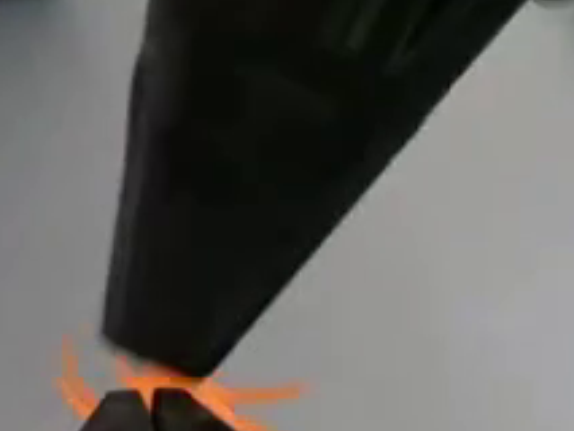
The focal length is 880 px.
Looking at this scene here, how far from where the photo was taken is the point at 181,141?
92 mm

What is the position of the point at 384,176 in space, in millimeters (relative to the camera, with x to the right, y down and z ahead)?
(35, -15, 367)

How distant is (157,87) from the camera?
0.092 meters

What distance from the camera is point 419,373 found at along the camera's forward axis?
1.056ft

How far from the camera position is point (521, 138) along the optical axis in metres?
0.438

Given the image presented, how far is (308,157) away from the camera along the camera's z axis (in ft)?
0.315

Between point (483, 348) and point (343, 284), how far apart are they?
0.208 ft

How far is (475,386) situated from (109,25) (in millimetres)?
185

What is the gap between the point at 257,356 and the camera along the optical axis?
11.06 inches

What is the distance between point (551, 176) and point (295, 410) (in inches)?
8.13

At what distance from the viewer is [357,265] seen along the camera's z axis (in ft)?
1.085

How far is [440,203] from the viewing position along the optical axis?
37.8cm

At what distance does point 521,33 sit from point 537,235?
13.1 centimetres

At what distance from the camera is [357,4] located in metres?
0.094

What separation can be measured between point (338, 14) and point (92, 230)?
7.39 inches

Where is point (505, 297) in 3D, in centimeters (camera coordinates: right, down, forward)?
(8.1, 3.3, 37.2)

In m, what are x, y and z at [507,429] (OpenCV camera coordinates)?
(0.075, 0.077, 0.333)

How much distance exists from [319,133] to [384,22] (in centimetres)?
1.2
